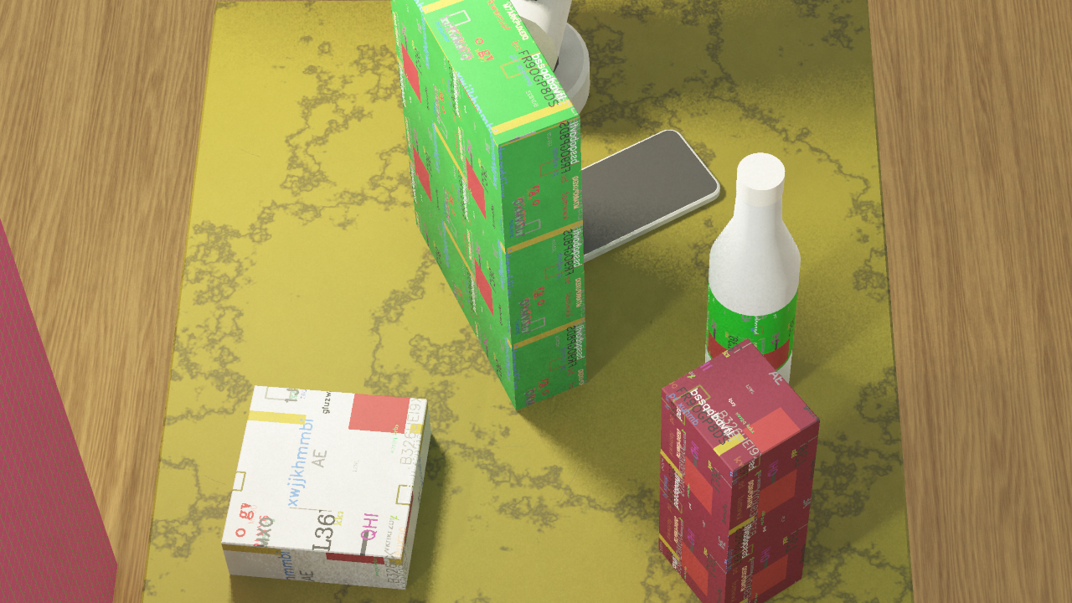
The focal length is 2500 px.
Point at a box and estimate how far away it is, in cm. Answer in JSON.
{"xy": [735, 477], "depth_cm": 149.8}
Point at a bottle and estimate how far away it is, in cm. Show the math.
Position in the image: (755, 270)
Edge pixels: (710, 262), (799, 270)
Span in the image = √((799 - 710)² + (270 - 262)²) = 89 px
True span ≈ 5.9 cm
Depth = focal length × true span / span in the image = 2500 × 5.9 / 89 = 165.7 cm
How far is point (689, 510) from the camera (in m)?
1.593
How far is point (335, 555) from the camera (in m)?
1.647
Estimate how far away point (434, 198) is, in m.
1.755
